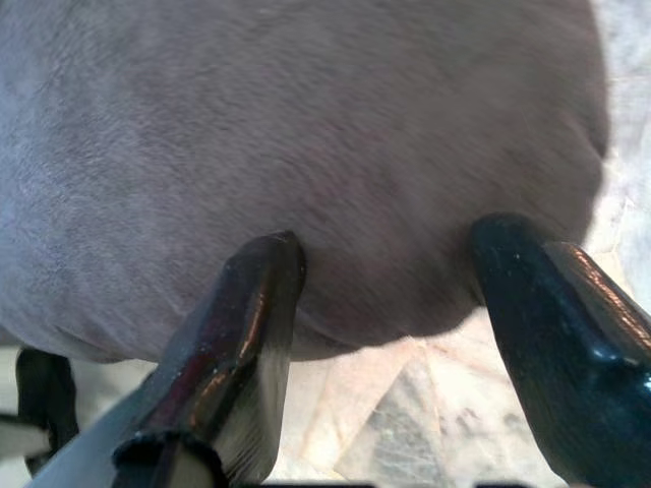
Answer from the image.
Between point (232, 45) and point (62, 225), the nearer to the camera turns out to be point (232, 45).
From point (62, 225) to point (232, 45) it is 0.07m.
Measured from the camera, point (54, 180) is 0.12m away.
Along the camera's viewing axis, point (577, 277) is 0.07m out.
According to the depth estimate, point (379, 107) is 0.10m from the camera.
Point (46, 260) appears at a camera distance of 0.13m.
